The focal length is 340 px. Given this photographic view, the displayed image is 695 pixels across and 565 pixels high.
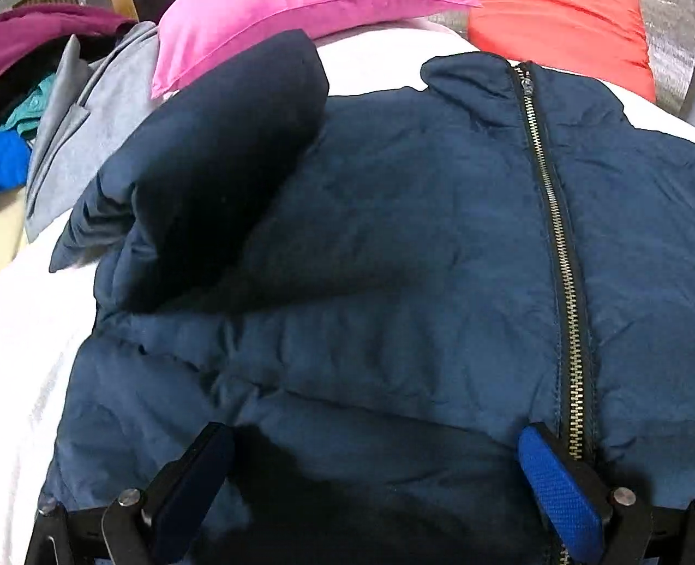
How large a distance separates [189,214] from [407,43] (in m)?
0.384

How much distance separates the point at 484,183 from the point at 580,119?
103mm

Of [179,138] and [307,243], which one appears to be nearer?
[179,138]

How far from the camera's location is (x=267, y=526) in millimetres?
84

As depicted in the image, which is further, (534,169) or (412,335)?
(534,169)

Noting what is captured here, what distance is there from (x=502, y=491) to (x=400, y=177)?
155 mm

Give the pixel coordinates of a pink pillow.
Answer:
[293, 4]

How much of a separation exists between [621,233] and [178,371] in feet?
0.696

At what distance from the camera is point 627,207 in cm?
13.2

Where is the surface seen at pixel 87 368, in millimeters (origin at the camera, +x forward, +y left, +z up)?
(126, 131, -36)

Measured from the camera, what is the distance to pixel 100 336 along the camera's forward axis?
13.6 centimetres

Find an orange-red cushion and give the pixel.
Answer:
(560, 14)

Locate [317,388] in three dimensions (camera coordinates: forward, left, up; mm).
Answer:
(111, 11, -36)

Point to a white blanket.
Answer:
[9,364]

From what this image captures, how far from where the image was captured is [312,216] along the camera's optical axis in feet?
0.545

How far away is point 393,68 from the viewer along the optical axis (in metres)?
0.344

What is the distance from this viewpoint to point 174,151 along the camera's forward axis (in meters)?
0.097

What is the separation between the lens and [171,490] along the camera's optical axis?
0.213 feet

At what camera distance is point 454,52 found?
1.156 feet

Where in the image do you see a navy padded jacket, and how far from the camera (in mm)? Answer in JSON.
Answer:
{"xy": [402, 281], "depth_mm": 133}

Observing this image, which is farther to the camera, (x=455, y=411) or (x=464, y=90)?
(x=464, y=90)
